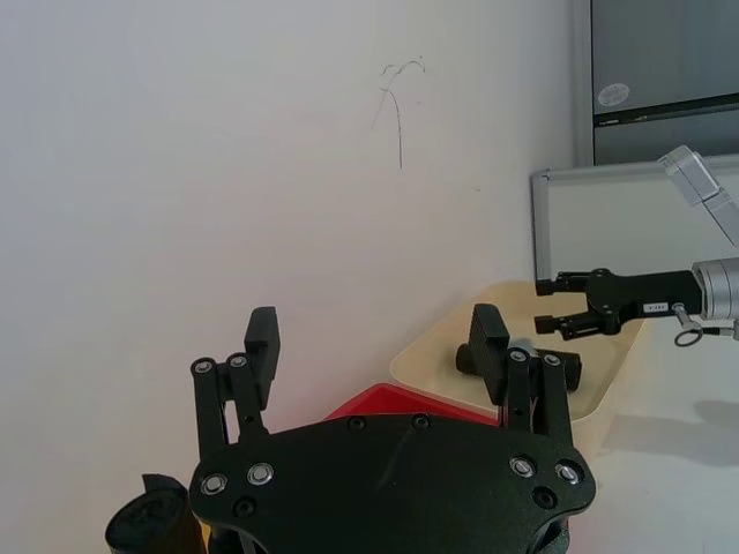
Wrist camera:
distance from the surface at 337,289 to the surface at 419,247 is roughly 17.9 centimeters
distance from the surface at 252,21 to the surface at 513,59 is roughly 59.6 centimeters
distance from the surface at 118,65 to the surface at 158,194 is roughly 10.4 centimeters
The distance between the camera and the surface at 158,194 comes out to 39.3 centimeters.
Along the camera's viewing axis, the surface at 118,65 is 35.6 centimeters out.
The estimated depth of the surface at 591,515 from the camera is 42.4 centimeters.
